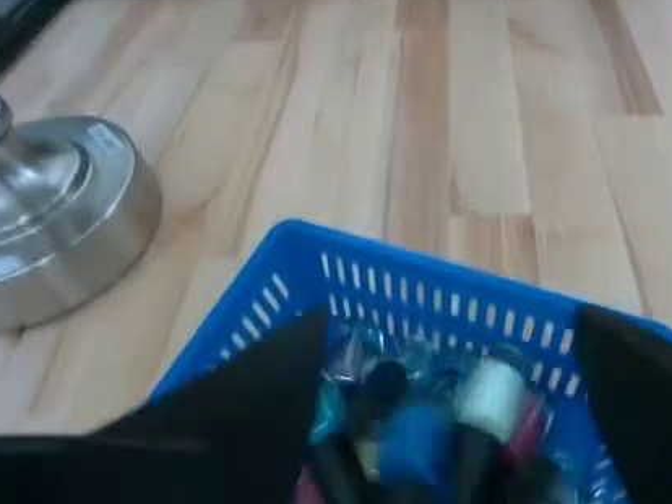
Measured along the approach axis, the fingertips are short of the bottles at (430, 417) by 2 inches.
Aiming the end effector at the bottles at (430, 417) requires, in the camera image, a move down.
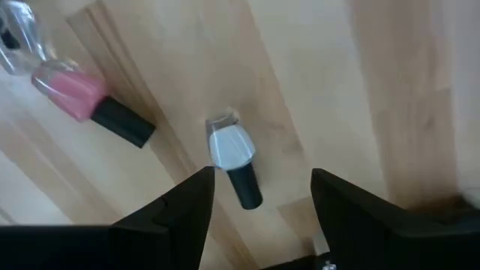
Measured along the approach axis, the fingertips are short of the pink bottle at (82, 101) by 1 inch.
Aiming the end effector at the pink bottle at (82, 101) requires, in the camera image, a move up.
